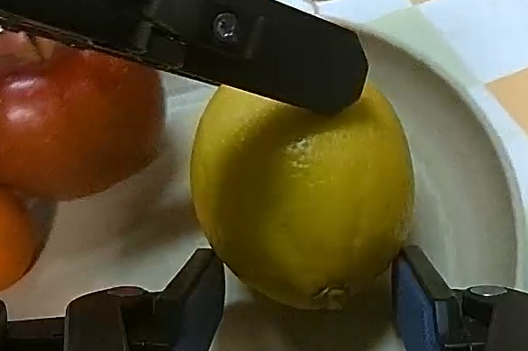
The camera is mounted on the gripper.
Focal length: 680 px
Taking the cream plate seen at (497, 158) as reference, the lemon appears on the left side in the photo.
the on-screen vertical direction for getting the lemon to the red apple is up
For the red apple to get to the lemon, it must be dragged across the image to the right.
